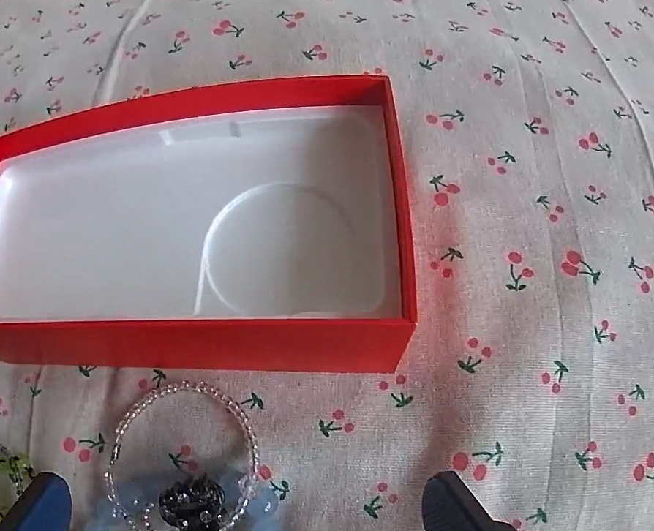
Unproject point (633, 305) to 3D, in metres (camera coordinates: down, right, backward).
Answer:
(0.009, 0.132, -0.159)

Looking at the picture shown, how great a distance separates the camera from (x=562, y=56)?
22.1cm

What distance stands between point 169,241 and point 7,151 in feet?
0.334

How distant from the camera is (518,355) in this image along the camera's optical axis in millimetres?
154

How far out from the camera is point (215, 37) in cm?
23.1

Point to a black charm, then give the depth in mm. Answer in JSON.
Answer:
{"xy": [189, 504], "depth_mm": 131}

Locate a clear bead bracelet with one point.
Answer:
(183, 395)

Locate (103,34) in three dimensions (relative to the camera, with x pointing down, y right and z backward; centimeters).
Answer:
(-16.9, -14.2, -25.5)

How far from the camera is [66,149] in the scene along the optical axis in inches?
6.58

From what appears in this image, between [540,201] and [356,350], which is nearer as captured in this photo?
[356,350]

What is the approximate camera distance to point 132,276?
5.75 inches

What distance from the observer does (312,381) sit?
16.0 cm

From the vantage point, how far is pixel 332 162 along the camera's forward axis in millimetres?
157

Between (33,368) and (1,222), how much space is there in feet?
0.228

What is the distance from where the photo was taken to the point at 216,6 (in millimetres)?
244

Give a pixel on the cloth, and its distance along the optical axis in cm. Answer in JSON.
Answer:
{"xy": [592, 222], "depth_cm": 17.6}

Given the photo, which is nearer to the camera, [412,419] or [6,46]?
[412,419]

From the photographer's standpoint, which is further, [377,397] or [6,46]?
[6,46]

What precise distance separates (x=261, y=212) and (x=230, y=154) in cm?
2.8

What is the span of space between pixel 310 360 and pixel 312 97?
94 millimetres

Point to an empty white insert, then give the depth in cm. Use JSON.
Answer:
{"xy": [146, 238], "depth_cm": 15.2}
